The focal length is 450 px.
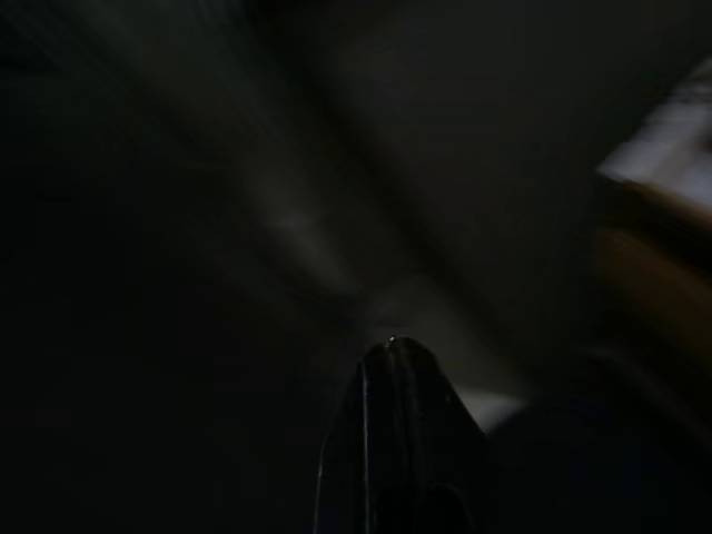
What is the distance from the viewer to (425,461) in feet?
0.227

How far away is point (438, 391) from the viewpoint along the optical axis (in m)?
0.085

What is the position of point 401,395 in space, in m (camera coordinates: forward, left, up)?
(0.083, -0.008, -0.025)

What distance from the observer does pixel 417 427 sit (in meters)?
0.075

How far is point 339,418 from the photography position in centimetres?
8.5

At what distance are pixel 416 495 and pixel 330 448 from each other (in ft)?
0.073

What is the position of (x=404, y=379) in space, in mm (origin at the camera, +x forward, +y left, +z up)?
(88, -9, -23)

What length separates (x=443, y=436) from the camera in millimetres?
74

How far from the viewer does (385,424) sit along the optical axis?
0.077 metres

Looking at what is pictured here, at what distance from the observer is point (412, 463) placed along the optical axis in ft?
0.225

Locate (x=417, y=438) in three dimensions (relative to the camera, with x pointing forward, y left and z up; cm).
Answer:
(7.3, -1.0, -2.9)

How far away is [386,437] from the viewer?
74 mm

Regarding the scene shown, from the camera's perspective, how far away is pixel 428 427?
7.5cm
